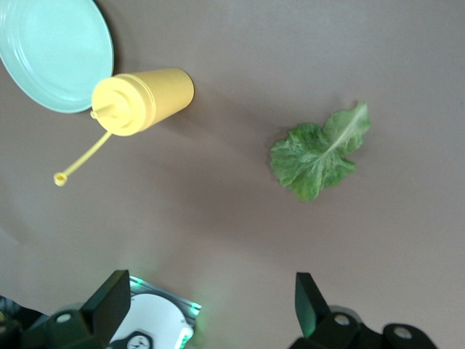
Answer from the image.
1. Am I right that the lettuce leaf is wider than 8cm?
Yep.
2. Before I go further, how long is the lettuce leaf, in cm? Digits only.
15.3
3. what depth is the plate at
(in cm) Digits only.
44.4
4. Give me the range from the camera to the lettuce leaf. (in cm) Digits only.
43.2
